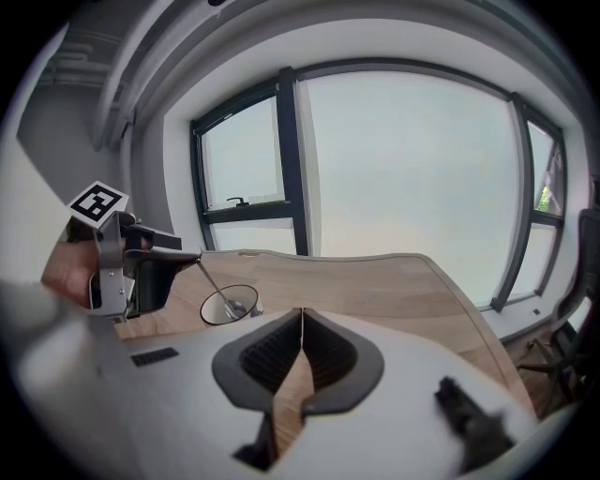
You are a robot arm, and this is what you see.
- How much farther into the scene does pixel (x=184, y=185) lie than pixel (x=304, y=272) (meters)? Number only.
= 0.522
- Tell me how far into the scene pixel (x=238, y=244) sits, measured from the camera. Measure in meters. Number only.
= 1.131
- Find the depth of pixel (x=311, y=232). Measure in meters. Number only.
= 0.868
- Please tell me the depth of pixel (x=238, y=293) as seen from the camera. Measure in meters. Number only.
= 0.185
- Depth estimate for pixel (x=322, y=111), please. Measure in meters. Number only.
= 0.662
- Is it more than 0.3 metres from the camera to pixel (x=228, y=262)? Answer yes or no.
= Yes
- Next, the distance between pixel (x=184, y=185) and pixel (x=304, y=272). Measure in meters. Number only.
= 1.235
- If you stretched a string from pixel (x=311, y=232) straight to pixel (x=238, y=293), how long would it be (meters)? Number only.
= 0.709
